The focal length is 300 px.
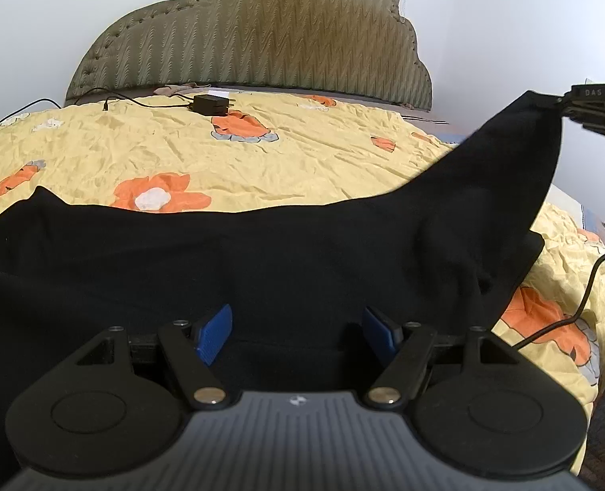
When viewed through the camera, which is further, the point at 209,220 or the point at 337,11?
the point at 337,11

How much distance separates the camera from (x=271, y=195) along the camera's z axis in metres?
0.265

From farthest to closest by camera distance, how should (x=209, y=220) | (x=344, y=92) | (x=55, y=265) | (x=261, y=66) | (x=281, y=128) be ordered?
(x=344, y=92)
(x=261, y=66)
(x=281, y=128)
(x=209, y=220)
(x=55, y=265)

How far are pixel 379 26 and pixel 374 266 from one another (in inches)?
61.75

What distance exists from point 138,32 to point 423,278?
1065 mm

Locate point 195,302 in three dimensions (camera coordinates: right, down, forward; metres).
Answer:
(-0.058, 0.031, 0.148)

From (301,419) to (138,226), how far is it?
0.174m

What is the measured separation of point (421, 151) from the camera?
0.527 meters

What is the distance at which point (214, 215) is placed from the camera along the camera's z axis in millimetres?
207

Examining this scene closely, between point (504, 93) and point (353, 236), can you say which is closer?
point (353, 236)

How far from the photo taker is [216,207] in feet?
0.771

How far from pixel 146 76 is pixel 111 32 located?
0.222 meters

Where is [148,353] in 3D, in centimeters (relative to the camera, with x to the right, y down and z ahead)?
(-5.1, 3.6, 8.3)

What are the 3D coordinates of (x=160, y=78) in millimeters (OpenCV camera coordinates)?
(-496, -579, 812)

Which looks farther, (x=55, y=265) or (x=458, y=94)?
(x=458, y=94)

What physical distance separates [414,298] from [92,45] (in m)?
1.112

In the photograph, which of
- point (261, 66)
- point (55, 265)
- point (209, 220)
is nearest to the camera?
point (55, 265)

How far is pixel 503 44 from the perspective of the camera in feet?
4.111

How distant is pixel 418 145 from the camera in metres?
0.569

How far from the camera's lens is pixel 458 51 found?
5.047 ft

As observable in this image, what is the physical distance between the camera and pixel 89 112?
40.9cm

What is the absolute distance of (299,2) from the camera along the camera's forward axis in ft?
2.948

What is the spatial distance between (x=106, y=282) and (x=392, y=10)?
1762 mm
